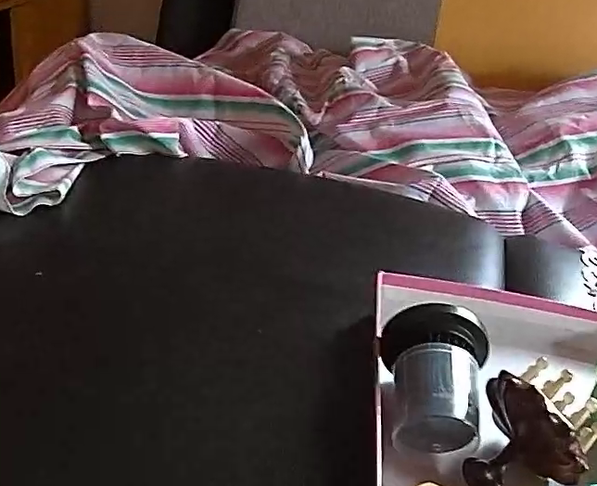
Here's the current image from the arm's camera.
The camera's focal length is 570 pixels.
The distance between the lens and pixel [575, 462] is 21.9 centimetres.
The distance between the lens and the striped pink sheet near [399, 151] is 68.8 centimetres.
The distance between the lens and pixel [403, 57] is 88.1 centimetres.
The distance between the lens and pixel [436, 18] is 95.5 centimetres.
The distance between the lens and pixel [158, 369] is 31.5 centimetres.
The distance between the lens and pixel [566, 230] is 65.0 centimetres.
